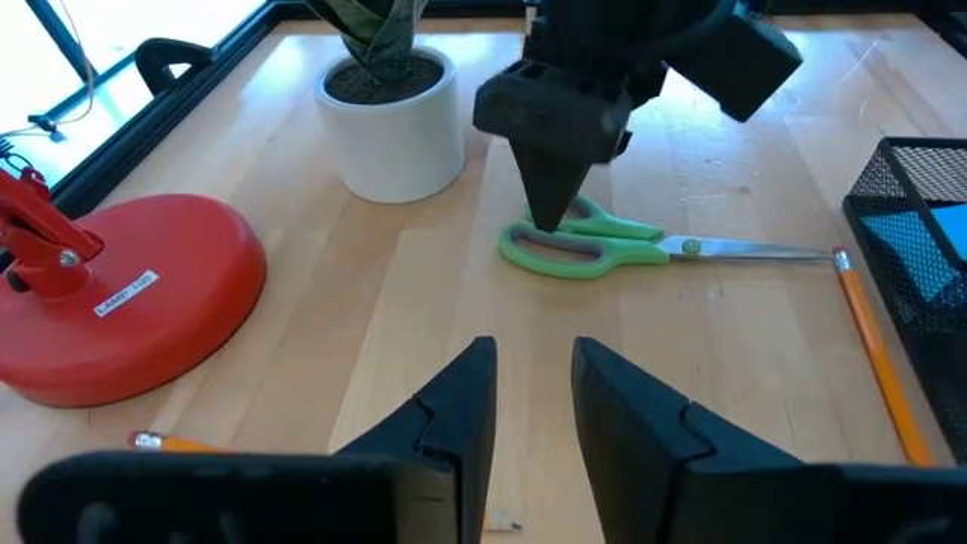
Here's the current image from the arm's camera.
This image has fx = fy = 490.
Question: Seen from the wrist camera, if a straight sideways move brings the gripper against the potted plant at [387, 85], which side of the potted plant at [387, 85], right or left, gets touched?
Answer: right

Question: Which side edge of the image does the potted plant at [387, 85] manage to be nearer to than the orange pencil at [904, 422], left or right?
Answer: left

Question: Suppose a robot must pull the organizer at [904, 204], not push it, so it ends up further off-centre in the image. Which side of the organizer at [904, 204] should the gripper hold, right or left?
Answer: right

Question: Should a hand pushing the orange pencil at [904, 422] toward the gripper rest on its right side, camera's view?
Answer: yes

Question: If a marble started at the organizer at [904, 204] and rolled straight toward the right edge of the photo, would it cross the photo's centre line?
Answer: no

